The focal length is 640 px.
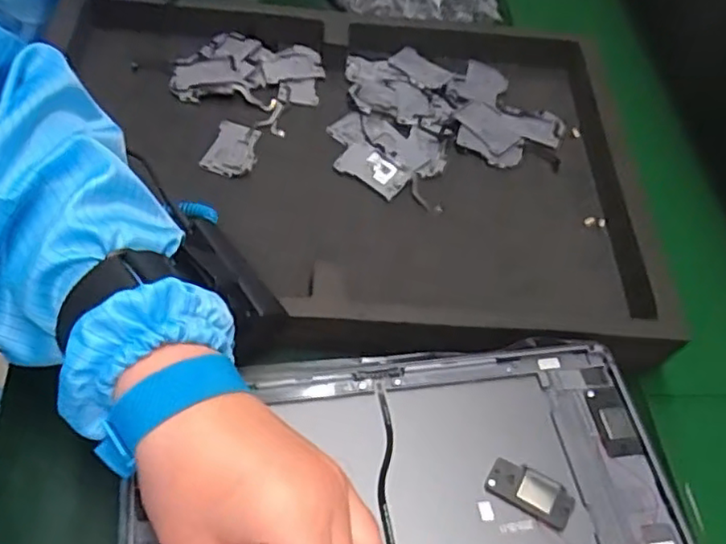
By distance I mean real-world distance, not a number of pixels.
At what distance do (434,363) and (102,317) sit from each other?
17.3 cm

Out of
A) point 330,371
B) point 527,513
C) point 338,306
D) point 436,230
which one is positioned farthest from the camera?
point 436,230

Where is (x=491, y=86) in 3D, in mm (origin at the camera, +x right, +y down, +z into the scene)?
(100, -144, 522)

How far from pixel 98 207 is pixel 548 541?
0.832ft

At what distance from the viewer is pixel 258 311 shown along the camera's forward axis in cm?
30.5

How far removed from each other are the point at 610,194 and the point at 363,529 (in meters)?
0.31

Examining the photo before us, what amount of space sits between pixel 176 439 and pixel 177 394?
20 millimetres

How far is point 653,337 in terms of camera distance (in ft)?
1.26

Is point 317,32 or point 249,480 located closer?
point 249,480

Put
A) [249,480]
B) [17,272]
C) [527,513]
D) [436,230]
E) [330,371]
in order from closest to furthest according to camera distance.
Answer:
[249,480] < [17,272] < [527,513] < [330,371] < [436,230]

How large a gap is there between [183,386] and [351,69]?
0.34 m

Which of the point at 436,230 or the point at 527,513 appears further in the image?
the point at 436,230

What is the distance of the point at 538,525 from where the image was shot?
0.976ft

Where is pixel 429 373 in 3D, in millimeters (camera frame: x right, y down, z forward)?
(35, 54, 337)

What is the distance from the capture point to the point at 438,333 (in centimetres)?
36.9

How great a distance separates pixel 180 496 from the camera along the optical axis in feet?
0.73

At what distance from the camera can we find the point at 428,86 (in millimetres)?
513

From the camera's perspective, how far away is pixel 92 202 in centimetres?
27.1

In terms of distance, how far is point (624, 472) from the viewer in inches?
12.46

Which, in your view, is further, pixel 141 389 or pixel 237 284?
pixel 237 284

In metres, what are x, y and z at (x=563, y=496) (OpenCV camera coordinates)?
(0.096, 0.108, 0.306)

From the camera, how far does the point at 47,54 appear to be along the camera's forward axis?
12.13 inches

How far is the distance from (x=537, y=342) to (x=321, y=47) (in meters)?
0.30
